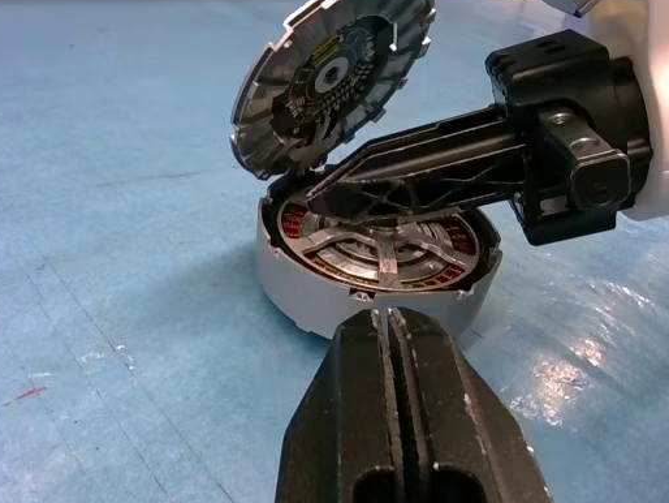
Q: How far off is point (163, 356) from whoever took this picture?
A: ~17.6 cm
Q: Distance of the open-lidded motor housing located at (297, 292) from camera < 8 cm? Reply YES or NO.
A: NO
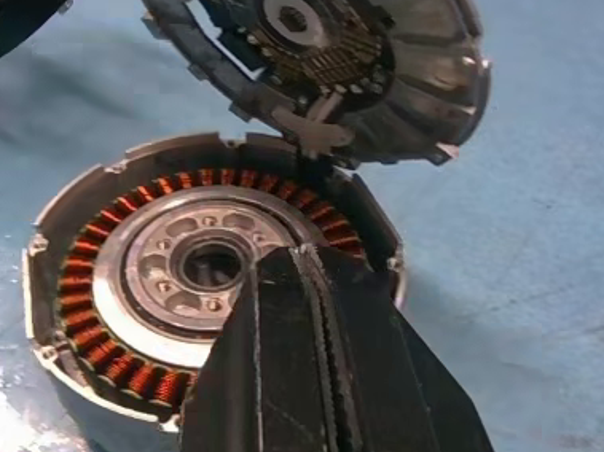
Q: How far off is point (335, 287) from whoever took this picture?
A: ~8.6 cm
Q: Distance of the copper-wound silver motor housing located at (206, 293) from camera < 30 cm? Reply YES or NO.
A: YES
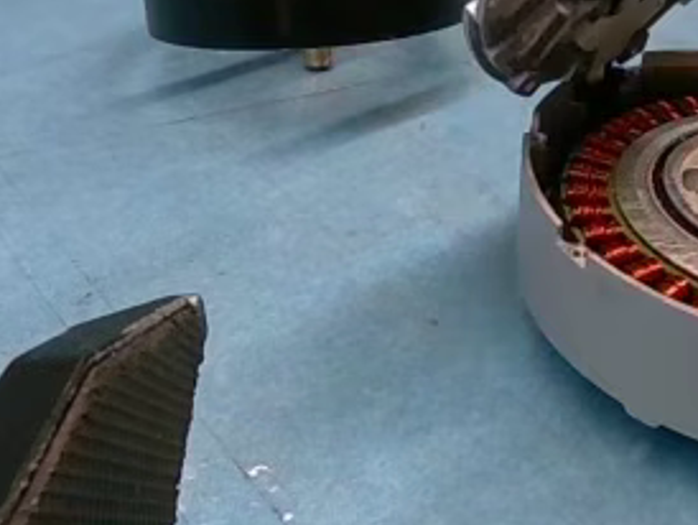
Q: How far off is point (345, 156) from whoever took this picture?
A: ~23.6 cm
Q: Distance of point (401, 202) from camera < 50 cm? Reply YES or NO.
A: YES
